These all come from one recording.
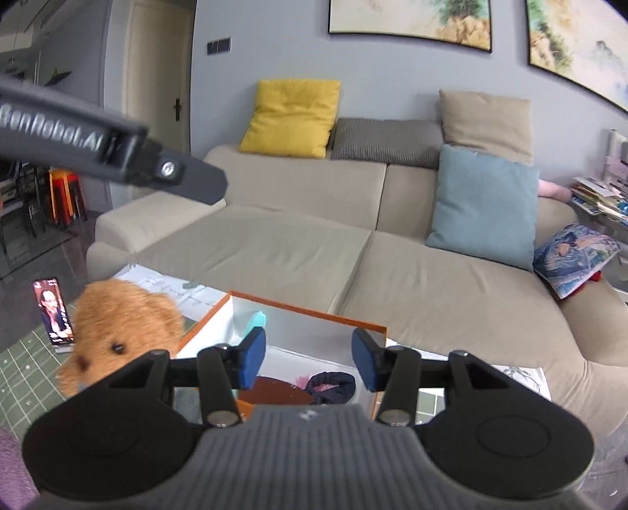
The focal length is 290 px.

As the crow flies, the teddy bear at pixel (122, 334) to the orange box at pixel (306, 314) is 33.1 centimetres.
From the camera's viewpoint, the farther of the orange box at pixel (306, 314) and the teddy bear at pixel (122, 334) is the orange box.
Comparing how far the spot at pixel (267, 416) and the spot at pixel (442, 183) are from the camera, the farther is the spot at pixel (442, 183).
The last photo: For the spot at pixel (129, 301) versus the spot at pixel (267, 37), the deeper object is the spot at pixel (267, 37).
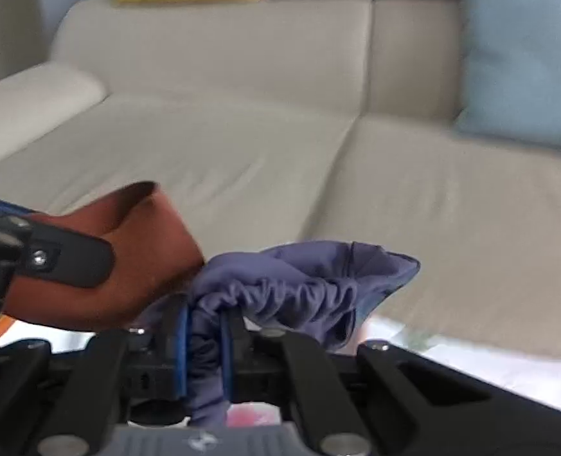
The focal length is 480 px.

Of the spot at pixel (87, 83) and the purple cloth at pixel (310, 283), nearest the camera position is the purple cloth at pixel (310, 283).
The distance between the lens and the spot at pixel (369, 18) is 102.2 centimetres.
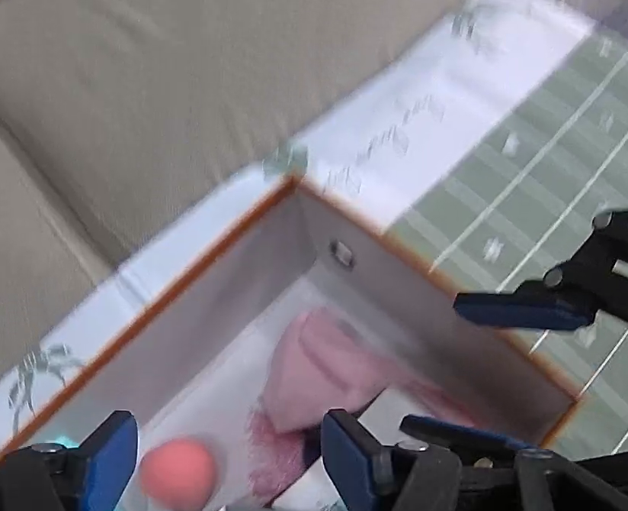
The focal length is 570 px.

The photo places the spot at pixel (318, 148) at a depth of 48.8 centimetres.
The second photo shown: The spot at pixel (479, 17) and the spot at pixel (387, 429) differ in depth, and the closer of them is the spot at pixel (387, 429).
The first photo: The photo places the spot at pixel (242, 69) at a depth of 130.7 centimetres.
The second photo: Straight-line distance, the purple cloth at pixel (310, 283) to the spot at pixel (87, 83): 127.3 centimetres.
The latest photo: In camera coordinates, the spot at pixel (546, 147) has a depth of 45.3 centimetres.
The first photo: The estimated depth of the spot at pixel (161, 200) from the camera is 112.2 centimetres.
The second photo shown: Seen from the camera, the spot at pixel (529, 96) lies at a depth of 81.4 centimetres.
